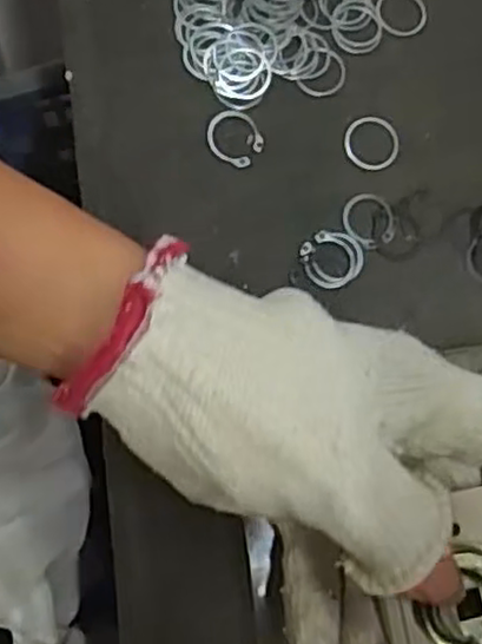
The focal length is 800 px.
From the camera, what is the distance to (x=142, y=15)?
0.33 meters

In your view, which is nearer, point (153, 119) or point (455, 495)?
point (455, 495)

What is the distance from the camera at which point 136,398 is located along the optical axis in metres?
0.23

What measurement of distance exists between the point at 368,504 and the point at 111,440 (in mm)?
119

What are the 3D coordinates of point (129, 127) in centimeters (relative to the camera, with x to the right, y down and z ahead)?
(-4.7, -8.2, 32.8)

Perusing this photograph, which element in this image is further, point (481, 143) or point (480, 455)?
point (481, 143)

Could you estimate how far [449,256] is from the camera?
0.33 m

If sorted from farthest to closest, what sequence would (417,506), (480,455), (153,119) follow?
1. (153,119)
2. (480,455)
3. (417,506)

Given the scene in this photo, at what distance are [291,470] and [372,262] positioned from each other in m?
0.14

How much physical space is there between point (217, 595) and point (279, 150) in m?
0.17

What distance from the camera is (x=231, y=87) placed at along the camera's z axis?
33.4 centimetres

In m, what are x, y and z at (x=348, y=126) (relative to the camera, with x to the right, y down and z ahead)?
(0.046, -0.084, 0.333)

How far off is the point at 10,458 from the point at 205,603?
116 millimetres

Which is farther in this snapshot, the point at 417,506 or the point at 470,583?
the point at 470,583

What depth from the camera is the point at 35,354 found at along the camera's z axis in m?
0.25

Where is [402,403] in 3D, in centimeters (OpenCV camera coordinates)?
(4.7, 2.3, 23.5)

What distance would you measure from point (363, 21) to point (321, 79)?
0.116ft

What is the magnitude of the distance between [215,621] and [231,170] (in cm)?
17.3

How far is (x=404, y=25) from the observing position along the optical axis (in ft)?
1.14

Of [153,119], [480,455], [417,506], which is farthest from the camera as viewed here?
[153,119]

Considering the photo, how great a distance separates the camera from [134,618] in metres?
0.30

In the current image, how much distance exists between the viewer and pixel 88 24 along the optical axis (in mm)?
332

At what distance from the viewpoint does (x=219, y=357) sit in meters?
0.22
